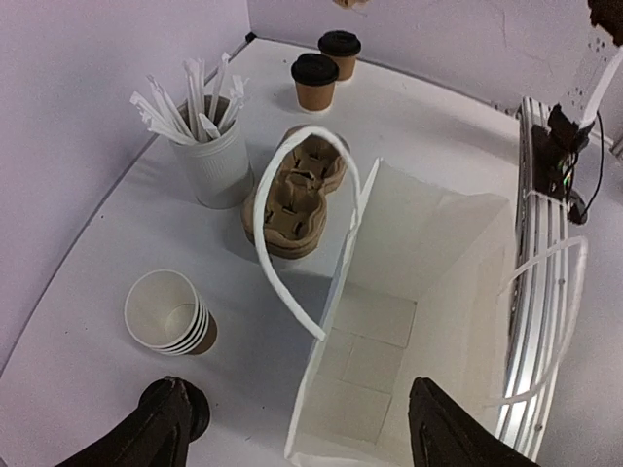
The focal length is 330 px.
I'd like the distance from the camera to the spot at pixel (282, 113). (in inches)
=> 25.0 inches.
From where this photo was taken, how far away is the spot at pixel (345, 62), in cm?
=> 62.0 centimeters.
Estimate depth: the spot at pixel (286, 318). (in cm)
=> 44.4 centimeters.
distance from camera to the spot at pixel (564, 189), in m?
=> 0.525 meters.
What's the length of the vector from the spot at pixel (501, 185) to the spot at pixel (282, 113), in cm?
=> 45.1 centimeters.
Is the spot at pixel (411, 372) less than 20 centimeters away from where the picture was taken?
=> No.
